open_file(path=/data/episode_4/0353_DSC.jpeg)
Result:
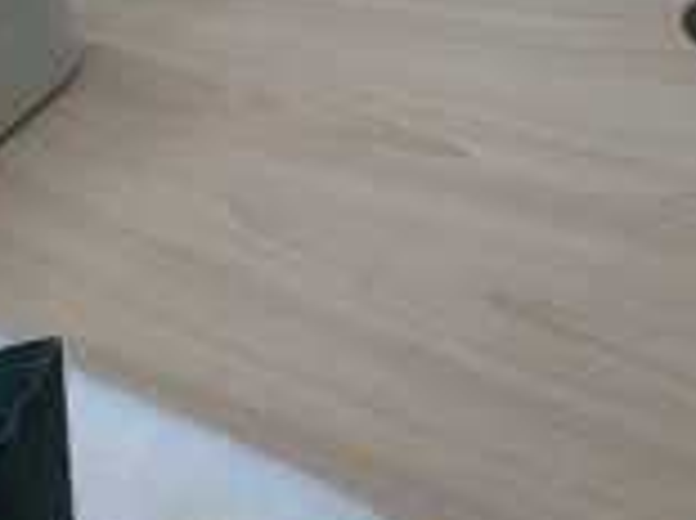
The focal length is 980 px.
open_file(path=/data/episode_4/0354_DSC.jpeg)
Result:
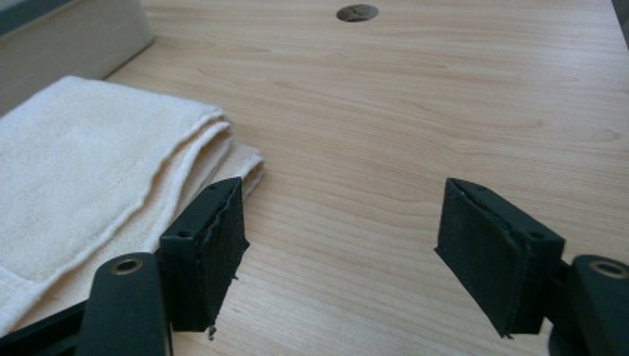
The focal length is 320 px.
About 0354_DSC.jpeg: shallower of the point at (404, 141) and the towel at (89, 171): the towel at (89, 171)
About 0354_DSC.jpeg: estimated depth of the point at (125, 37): 347 millimetres
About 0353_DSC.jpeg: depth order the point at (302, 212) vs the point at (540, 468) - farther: the point at (302, 212)
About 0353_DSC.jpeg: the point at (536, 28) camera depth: 360 millimetres
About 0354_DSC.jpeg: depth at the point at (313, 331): 150 millimetres
